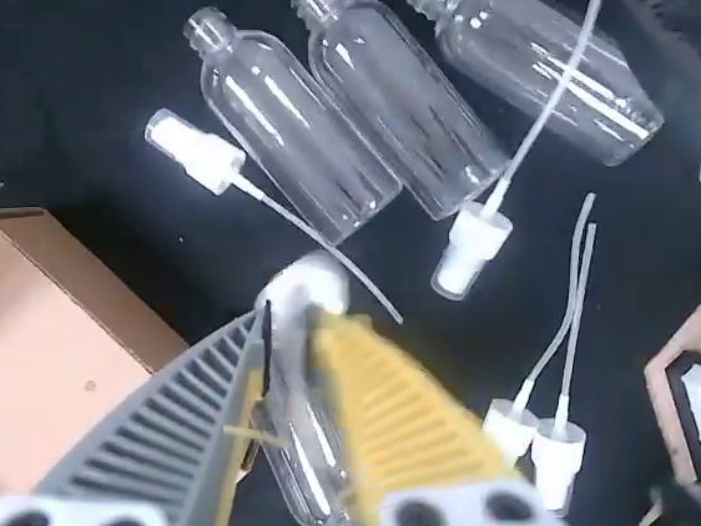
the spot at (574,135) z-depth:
251 mm
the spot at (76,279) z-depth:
261 mm
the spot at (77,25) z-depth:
278 mm
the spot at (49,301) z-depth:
300 mm
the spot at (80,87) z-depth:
282 mm
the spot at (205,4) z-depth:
271 mm
